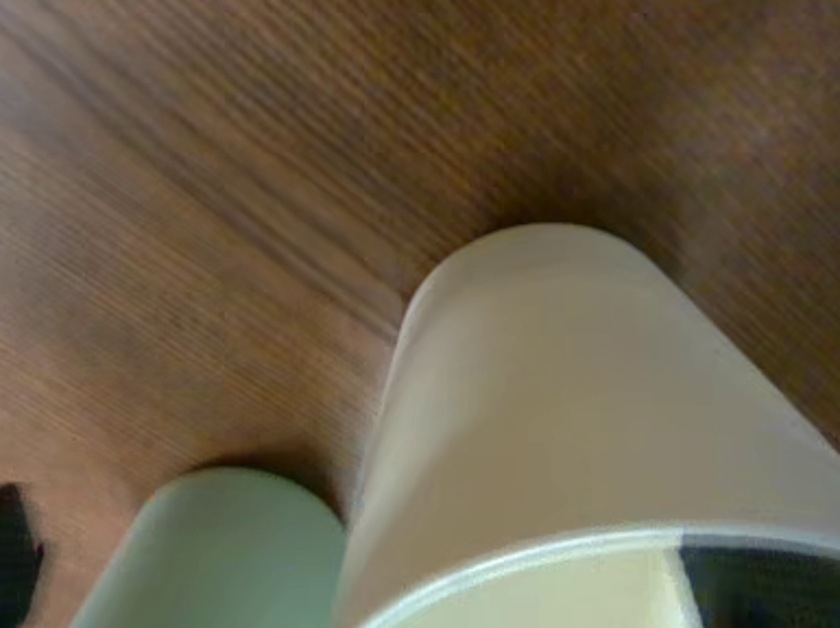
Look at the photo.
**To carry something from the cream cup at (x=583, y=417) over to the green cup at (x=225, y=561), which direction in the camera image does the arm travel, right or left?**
Left

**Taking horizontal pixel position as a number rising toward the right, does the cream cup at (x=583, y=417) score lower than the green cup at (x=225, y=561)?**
No

